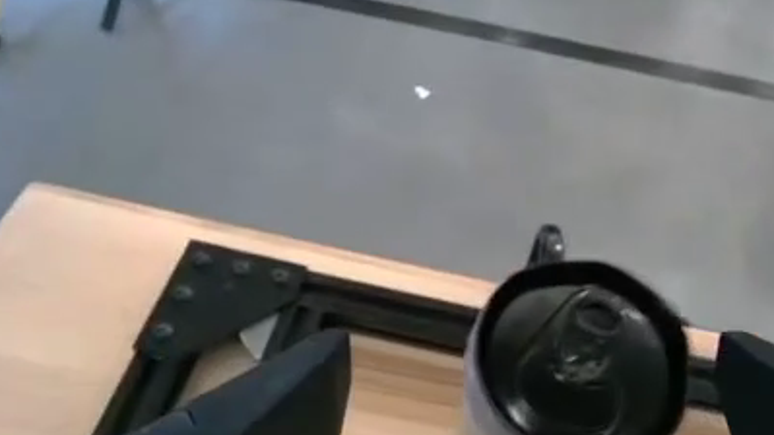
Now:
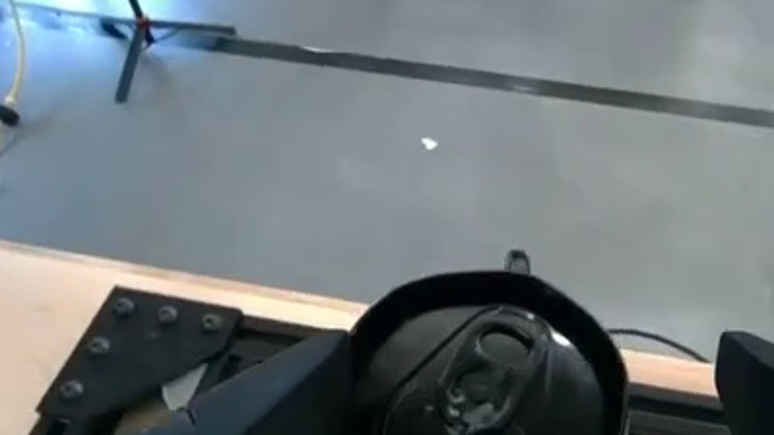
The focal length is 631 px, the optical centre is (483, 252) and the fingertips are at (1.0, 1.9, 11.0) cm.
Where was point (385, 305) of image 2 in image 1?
[509, 284]
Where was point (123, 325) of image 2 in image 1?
[201, 275]
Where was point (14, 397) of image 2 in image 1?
[107, 334]
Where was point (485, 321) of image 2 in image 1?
[583, 299]
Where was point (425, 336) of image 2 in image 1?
[539, 308]
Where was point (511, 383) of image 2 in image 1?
[606, 347]
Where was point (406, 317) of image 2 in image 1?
[520, 292]
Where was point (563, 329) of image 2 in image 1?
[641, 309]
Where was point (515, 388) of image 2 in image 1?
[609, 351]
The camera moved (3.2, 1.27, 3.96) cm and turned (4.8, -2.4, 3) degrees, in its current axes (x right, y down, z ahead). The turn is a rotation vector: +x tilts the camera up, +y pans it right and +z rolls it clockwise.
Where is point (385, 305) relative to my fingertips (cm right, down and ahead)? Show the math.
Match in image 1: (509, 284)
Lens distortion: small
With the camera's turn undone = (509, 284) rotated by (-4.8, 2.4, -3) degrees = (539, 335)
Parallax in x = 539 − 385 = 154 px
Pixels from centre = 539 − 483 = 56 px
Depth = (focal length × move right − pixels from centre × move ahead) ÷ parallax = (631 × 3.2 − 56 × 3.96) ÷ 154 = (2019.2 − 221.76) ÷ 154 = 1797.44 ÷ 154 = 11.7 cm
Right of the camera = (x − centre x) × depth ÷ focal length = (385 − 483) × 11.7 ÷ 631 = -1.8 cm
Down from the camera = (y − centre y) × depth ÷ focal length = (305 − 252) × 11.7 ÷ 631 = 1.0 cm
Offset = (right, down, depth) − fingertips = (-1.8, 1.0, 11.7) − (1.0, 1.9, 11.0) = (-2.8, -0.9, 0.7) cm
Between the fingers? maybe
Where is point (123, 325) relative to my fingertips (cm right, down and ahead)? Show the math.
Match in image 1: (201, 275)
Lens distortion: small
With the camera's turn undone = (201, 275) rotated by (-4.8, 2.4, -3) degrees = (233, 341)
Parallax in x = 233 − 123 = 110 px
Pixels from centre = 233 − 483 = -250 px
Depth = (focal length × move right − pixels from centre × move ahead) ÷ parallax = (631 × 3.2 − (-250) × 3.96) ÷ 110 = (2019.2 − (-990)) ÷ 110 = 3009.2 ÷ 110 = 27.4 cm
Right of the camera ≈ -15.8 cm
Down from the camera ≈ 3.2 cm
Offset = (right, down, depth) − fingertips = (-15.8, 3.2, 27.4) − (1.0, 1.9, 11.0) = (-16.8, 1.3, 16.4) cm
Between the fingers? no
